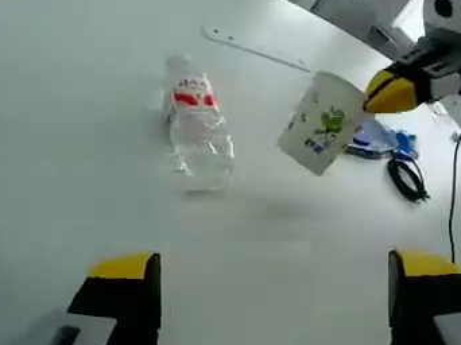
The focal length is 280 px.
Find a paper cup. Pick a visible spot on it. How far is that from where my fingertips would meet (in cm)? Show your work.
Where the fingertips would meet: pixel (269, 240), depth ≈ 12.4 cm
Paper cup: pixel (328, 116), depth ≈ 24.6 cm
Ahead = object depth − fingertip depth = 24.6 − 12.4 = 12.2 cm
Right of the fingertips ≈ 4.9 cm
Down from the fingertips ≈ -6.3 cm
Straight-line distance = √(ahead² + right² + down²) = √(12.2² + 4.9² + (-6.3)²) = 14.6 cm
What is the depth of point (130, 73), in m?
0.323
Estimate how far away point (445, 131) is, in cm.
122.2
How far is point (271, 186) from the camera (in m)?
0.330
